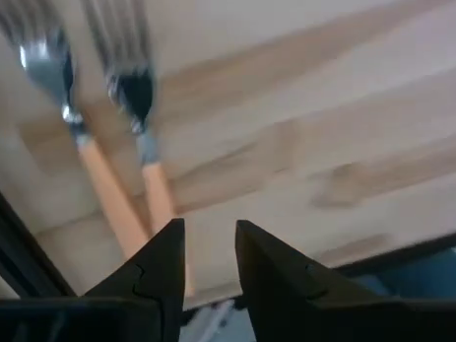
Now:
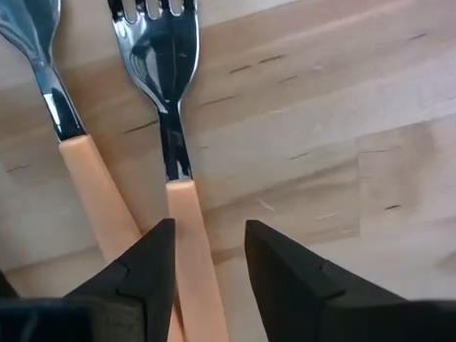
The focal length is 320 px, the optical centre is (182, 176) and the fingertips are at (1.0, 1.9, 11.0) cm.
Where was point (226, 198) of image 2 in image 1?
[179, 172]
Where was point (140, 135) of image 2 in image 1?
[124, 137]
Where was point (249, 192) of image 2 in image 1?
[193, 167]
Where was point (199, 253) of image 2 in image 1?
[165, 206]
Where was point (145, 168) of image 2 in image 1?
[128, 156]
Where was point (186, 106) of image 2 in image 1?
[152, 118]
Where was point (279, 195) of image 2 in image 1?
[211, 167]
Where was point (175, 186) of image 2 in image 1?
[149, 167]
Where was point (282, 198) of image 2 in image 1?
[213, 169]
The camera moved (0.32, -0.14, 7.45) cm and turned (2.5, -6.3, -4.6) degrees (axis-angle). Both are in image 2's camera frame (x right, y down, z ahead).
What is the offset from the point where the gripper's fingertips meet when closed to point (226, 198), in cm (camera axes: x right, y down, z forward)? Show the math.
In image 1: (179, 172)
Lens distortion: small
Without the rotation = (179, 172) rotated by (-2.5, 6.3, 4.6) degrees = (214, 187)
Parallax in x = 214 - 226 = -12 px
Pixels from centre = 214 - 182 = 32 px
Depth = (focal length · move right - pixels from centre · move ahead) / parallax = (320 · 0.32 - 32 · 7.45) / (-12) = (102.4 - 238.4) / (-12) = -136 / (-12) = 11.3 cm
Right of the camera = (x - centre x) · depth / focal length = (226 - 182) · 11.3 / 320 = 1.6 cm
Down from the camera = (y - centre y) · depth / focal length = (198 - 176) · 11.3 / 320 = 0.8 cm
From the fingertips = (right, down, depth) - fingertips = (1.6, 0.8, 11.3) - (1.0, 1.9, 11.0) = (0.6, -1.1, 0.3) cm
Between the fingers? maybe
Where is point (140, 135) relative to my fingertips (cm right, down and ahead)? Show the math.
In image 1: (124, 137)
Lens distortion: small
Without the rotation = (124, 137) rotated by (-2.5, 6.3, 4.6) degrees = (163, 148)
Parallax in x = 163 - 140 = 23 px
Pixels from centre = 163 - 182 = -19 px
Depth = (focal length · move right - pixels from centre · move ahead) / parallax = (320 · 0.32 - (-19) · 7.45) / 23 = (102.4 - (-141.55)) / 23 = 243.95 / 23 = 10.6 cm
Right of the camera = (x - centre x) · depth / focal length = (140 - 182) · 10.6 / 320 = -1.4 cm
Down from the camera = (y - centre y) · depth / focal length = (135 - 176) · 10.6 / 320 = -1.4 cm
From the fingertips = (right, down, depth) - fingertips = (-1.4, -1.4, 10.6) - (1.0, 1.9, 11.0) = (-2.4, -3.3, -0.4) cm
Between the fingers? no
